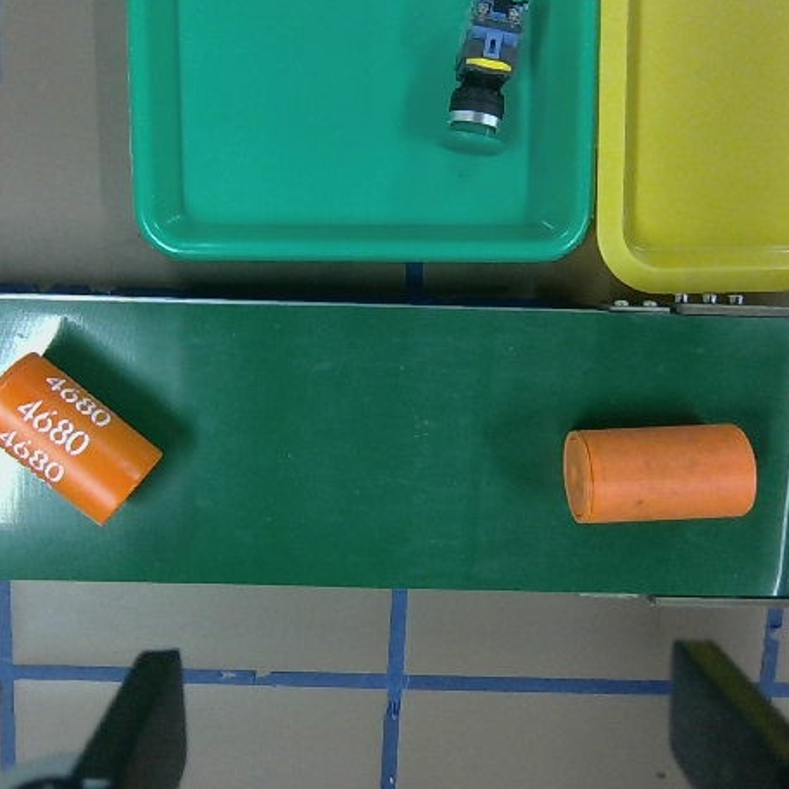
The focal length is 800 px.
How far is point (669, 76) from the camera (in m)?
0.453
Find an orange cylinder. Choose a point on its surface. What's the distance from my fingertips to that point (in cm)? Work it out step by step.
Where the fingertips would meet: at (421, 663), depth: about 16.0 cm
Orange cylinder: at (35, 410), depth: about 39.0 cm
Ahead = object depth - fingertip depth = 39.0 - 16.0 = 23.0 cm
Right of the fingertips: about -17.1 cm
Down from the fingertips: about -4.1 cm
Straight-line distance = sqrt(ahead^2 + right^2 + down^2) = sqrt(23.0^2 + (-17.1)^2 + (-4.1)^2) = 29.0 cm
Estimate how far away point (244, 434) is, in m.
0.415
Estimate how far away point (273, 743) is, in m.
0.512
